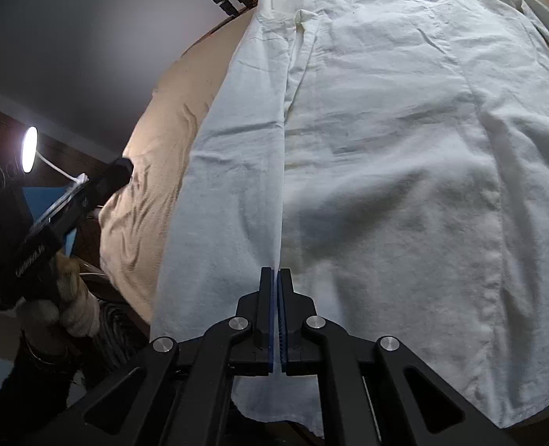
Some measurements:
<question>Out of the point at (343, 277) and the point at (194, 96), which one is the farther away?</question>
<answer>The point at (194, 96).</answer>
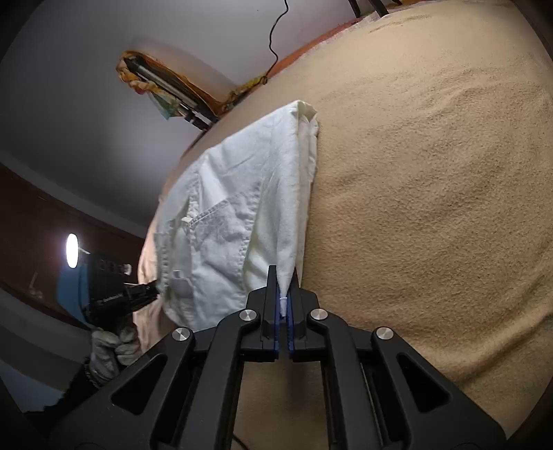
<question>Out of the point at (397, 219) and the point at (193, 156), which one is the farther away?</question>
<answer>The point at (193, 156).</answer>
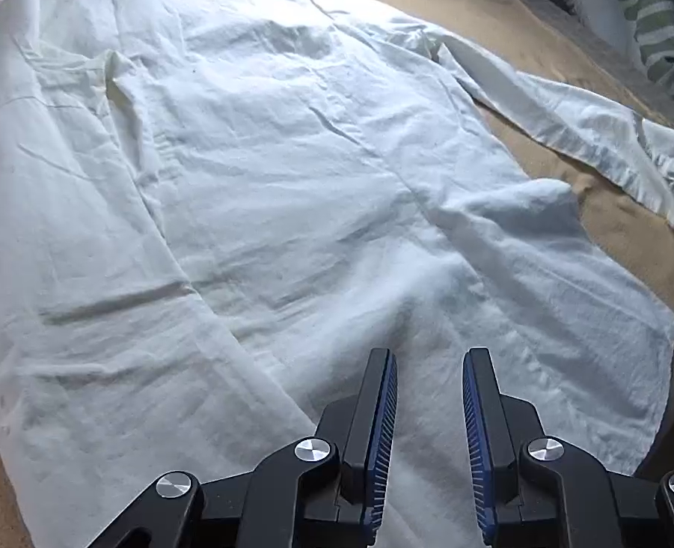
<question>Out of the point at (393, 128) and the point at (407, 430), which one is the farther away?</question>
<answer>The point at (393, 128).</answer>
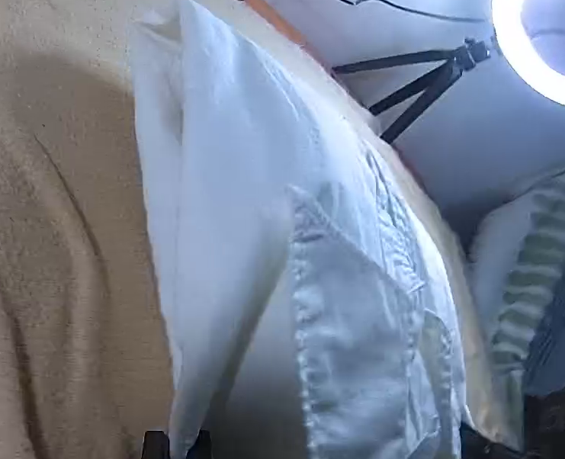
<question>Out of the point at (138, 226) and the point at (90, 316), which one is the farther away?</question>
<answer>The point at (138, 226).</answer>
